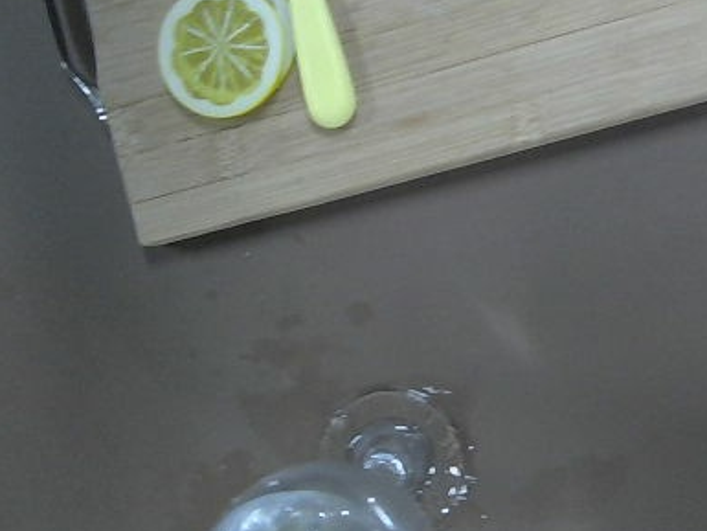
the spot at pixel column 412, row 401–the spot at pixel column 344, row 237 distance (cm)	8.3
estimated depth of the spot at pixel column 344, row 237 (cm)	39.9
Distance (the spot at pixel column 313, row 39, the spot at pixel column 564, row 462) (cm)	22.1
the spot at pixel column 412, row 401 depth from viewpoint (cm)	39.6
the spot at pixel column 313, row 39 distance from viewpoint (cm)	37.6
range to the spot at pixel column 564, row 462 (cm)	38.3
